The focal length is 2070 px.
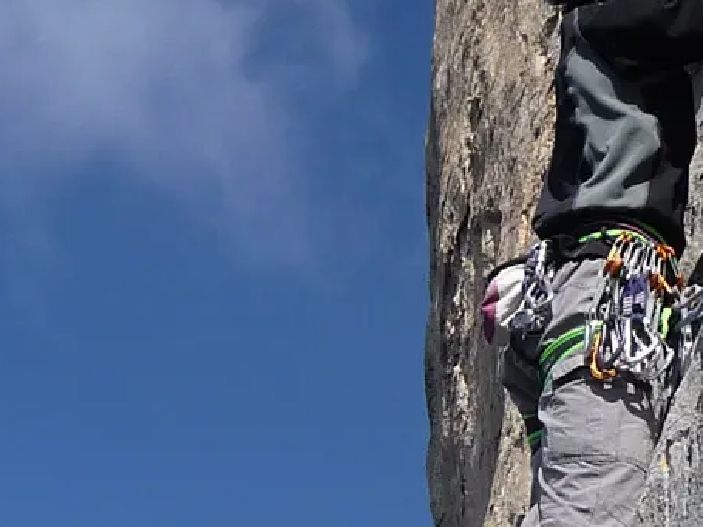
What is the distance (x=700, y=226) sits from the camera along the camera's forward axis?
202 inches

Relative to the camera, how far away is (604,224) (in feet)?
16.4

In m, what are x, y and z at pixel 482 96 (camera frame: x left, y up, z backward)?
(-0.50, 0.64, -7.90)

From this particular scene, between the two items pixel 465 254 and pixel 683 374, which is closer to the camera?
pixel 683 374

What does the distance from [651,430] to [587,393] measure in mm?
176

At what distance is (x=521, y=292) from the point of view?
520 cm

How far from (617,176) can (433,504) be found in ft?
11.1

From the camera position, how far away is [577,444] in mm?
4770

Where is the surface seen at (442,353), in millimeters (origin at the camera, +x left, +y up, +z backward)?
(-360, -352, -8117)

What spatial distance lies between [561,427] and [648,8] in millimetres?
1037

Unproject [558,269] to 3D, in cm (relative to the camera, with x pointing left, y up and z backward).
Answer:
(-51, -2, -505)

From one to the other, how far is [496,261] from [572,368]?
8.47 feet

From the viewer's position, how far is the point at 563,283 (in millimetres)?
4976

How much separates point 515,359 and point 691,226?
55 cm

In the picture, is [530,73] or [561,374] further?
[530,73]

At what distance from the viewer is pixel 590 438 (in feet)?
15.6

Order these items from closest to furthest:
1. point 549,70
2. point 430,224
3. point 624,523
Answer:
point 624,523
point 549,70
point 430,224

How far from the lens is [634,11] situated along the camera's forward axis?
502cm

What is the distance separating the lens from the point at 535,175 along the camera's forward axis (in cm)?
710

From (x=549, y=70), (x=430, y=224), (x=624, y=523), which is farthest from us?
(x=430, y=224)

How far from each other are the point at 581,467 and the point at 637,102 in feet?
3.25

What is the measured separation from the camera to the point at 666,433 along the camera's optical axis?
4709 mm
